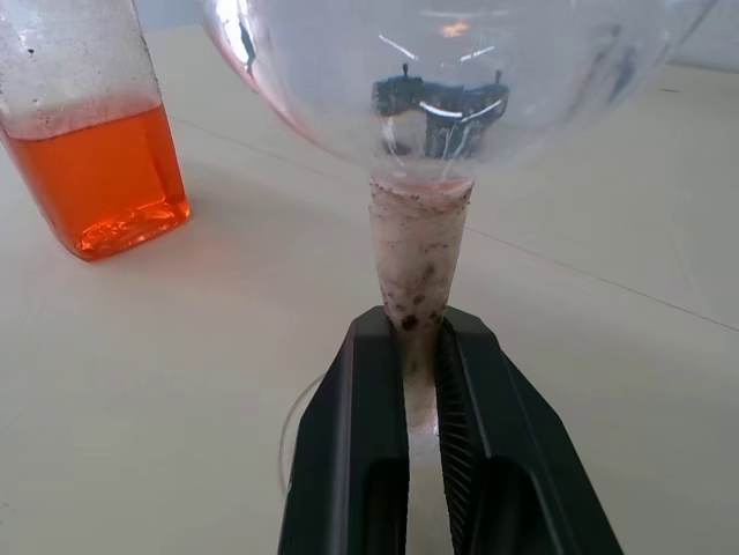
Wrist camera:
> Tell me the distance between pixel (434,272) and pixel (325,53).
a: 28 millimetres b: 40 millimetres
b
> nearer the camera? pixel (166,250) or pixel (434,272)
a: pixel (434,272) b: pixel (166,250)
a
> distance from pixel (408,371) to pixel (282,424)?
a: 20 millimetres b: 35 millimetres c: 61 millimetres d: 106 millimetres
c
> what is distance between pixel (166,250) and pixel (82,207)
a: 23 millimetres b: 8 millimetres c: 38 millimetres d: 14 millimetres
c
> Tell me how far into the scene pixel (282,424) sits, measured from the camera.
a: 251 millimetres b: 133 millimetres
b
> What distance is pixel (408,371) from the camera at?
a: 89 millimetres b: 134 millimetres c: 59 millimetres d: 40 millimetres
a
> From the camera's viewpoint, is pixel (325,53) closer in than pixel (82,207)?
a: Yes b: No
a
> Find the distance between pixel (50,52) and the camera.
a: 228 millimetres b: 157 millimetres c: 108 millimetres d: 331 millimetres
b
